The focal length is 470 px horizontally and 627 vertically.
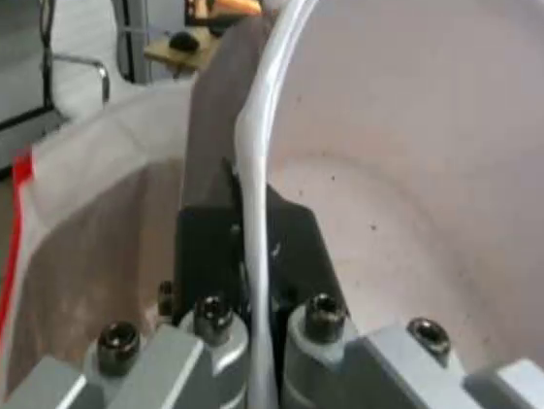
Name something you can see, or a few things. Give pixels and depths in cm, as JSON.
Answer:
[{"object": "bowl", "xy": [466, 167], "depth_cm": 24.8}]

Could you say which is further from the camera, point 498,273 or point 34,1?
point 34,1

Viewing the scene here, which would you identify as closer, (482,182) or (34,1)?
(482,182)

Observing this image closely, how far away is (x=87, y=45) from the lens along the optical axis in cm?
225.1

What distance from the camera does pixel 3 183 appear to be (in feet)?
8.69

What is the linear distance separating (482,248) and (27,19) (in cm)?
300.3

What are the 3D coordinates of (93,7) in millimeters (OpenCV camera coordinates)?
(-922, -768, 2311)

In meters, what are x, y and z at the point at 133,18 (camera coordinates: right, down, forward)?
(-0.972, -0.979, 3.180)

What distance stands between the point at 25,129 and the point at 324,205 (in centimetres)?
295.9

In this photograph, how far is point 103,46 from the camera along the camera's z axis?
7.694 feet

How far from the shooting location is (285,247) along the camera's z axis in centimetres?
12.2

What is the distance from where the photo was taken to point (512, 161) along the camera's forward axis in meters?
0.24

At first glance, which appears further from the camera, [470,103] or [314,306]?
[470,103]

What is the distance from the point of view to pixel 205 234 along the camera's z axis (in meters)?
0.12

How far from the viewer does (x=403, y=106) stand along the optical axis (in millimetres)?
237

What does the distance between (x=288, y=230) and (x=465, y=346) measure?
0.481 ft

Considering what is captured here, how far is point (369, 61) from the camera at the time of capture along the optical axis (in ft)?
0.72

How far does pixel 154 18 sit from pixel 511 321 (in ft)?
10.76
